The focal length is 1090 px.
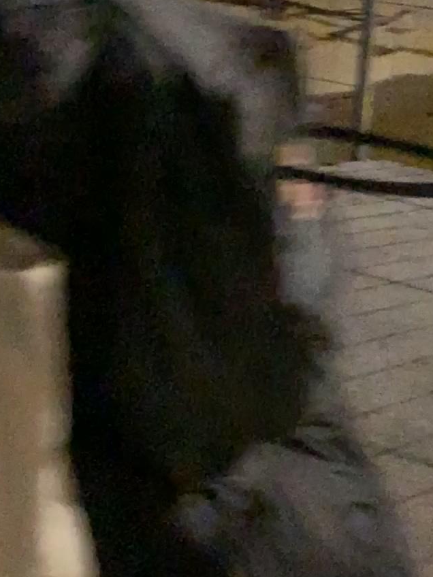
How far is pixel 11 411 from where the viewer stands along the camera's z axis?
0.73 m

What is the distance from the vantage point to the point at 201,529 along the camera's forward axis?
0.92 meters

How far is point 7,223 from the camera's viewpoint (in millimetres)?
737

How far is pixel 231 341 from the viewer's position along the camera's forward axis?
2.83 feet

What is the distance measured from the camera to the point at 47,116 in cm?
74

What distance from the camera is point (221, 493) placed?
929 millimetres

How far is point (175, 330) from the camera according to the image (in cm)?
84
